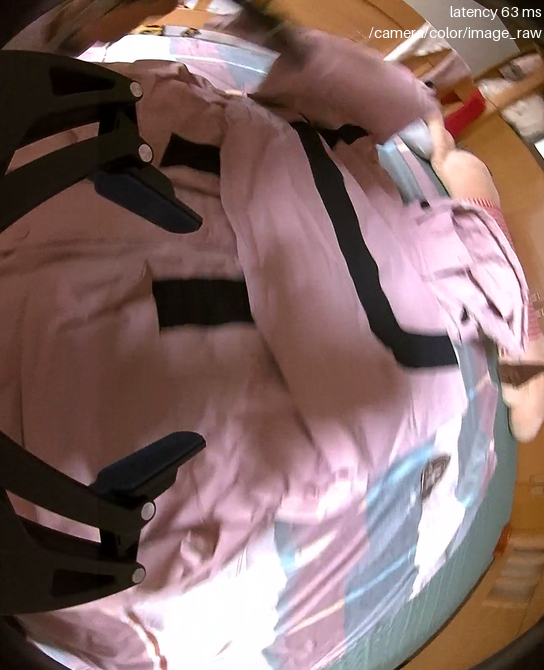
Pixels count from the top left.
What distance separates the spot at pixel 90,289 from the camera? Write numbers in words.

fourteen centimetres

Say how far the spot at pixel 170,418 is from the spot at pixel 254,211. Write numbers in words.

eighteen centimetres

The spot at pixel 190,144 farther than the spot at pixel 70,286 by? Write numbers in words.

six centimetres

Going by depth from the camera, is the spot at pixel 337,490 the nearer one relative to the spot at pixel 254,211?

yep

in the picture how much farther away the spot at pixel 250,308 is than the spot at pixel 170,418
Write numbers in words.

six centimetres

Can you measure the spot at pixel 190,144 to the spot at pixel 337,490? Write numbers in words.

thirty-five centimetres

